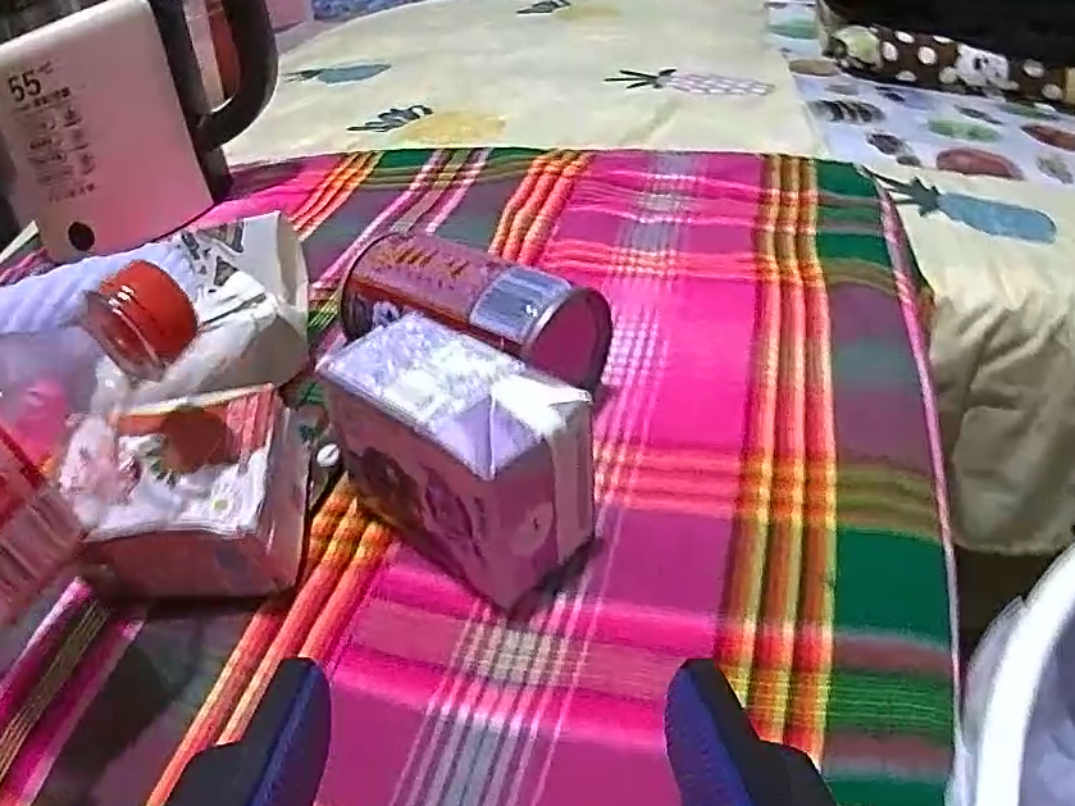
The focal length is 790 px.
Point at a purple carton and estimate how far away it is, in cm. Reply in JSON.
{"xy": [472, 455], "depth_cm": 17.9}
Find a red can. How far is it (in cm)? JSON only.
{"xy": [478, 301], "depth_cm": 23.6}
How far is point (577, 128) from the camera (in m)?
0.70
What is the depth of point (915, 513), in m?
0.21
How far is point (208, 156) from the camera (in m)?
0.46
